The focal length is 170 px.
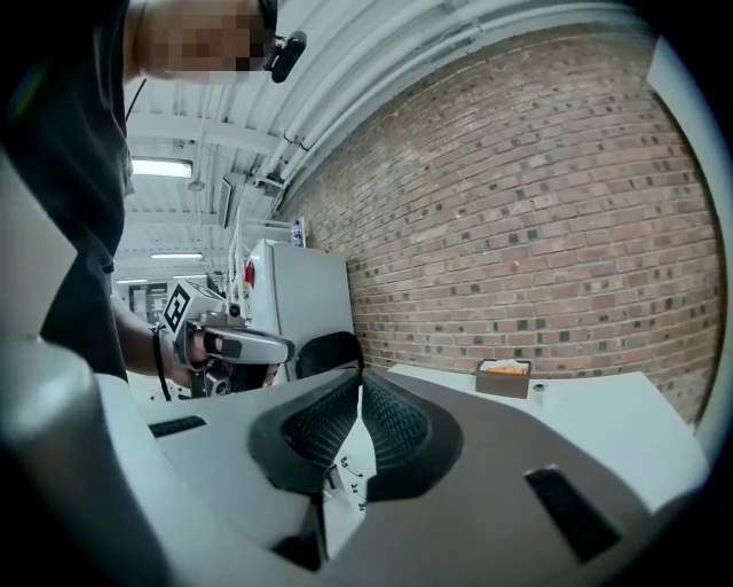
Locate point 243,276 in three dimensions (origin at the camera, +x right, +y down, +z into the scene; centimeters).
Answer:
(-92.8, -8.5, 116.6)

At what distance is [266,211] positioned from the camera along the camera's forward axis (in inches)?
86.67

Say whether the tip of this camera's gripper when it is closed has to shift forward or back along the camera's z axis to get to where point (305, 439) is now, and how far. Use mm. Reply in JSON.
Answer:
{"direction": "back", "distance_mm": 48}

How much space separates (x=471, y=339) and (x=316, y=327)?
0.80 m

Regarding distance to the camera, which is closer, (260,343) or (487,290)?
(260,343)

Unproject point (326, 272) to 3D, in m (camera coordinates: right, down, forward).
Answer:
(-0.234, -0.098, 1.055)

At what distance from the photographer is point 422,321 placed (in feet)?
2.92

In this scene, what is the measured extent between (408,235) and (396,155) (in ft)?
1.77

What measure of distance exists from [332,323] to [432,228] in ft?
2.54

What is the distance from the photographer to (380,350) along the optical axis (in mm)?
1105

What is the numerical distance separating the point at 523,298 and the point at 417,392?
0.78m

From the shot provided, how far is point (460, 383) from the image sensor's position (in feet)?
2.14

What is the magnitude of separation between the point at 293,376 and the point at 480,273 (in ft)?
3.34

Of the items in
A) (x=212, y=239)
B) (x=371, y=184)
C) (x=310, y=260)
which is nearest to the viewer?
(x=310, y=260)

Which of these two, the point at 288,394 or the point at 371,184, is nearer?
the point at 288,394

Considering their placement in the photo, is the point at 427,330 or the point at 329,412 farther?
the point at 427,330

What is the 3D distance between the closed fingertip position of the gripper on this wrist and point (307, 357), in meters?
0.82

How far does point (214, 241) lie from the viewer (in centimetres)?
331.7

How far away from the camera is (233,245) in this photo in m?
1.50

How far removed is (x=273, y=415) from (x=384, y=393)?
55mm

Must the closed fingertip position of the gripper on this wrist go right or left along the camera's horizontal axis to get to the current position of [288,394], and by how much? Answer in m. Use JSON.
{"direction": "left", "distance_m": 0.029}

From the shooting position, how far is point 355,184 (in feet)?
3.87

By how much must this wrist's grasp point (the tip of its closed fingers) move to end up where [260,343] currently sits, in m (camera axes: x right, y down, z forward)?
(-0.103, 0.005, 0.056)

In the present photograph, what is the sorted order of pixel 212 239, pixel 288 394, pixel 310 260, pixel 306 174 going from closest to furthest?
pixel 288 394, pixel 310 260, pixel 306 174, pixel 212 239

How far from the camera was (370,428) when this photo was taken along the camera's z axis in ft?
0.30

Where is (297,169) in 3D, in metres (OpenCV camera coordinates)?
(-0.673, -1.189, 1.466)

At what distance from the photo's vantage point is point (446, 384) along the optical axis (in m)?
0.67
